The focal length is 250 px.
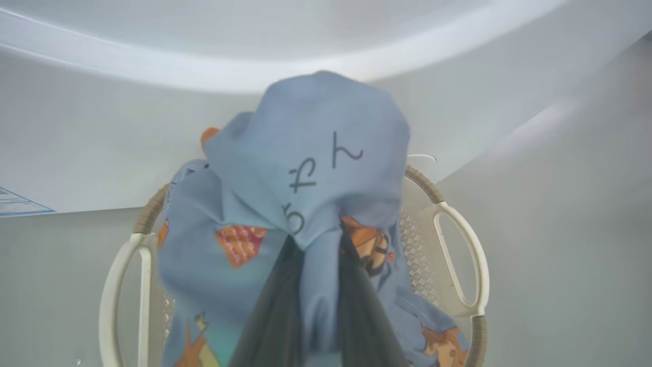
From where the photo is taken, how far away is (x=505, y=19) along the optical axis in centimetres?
15.9

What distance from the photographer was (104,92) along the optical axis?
0.156 meters

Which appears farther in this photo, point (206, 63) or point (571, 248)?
point (571, 248)

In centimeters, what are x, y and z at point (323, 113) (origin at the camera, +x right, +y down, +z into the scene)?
(0.0, -2.9, 8.9)

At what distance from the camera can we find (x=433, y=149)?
0.299 metres

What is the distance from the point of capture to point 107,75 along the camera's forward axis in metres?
0.148

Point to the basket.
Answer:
(461, 255)

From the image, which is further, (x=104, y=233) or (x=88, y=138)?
(x=104, y=233)

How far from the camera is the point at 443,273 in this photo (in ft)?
0.911

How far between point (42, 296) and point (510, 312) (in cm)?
66.7

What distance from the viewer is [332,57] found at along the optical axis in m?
0.180

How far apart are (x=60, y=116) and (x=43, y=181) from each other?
11.8cm

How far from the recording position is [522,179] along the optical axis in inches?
20.94

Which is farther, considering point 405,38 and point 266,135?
point 405,38

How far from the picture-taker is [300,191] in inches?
3.41

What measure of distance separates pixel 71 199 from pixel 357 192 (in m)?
0.347

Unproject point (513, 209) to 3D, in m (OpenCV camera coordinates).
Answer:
(0.382, 0.026, 0.491)

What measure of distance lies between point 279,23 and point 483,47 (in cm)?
14.1
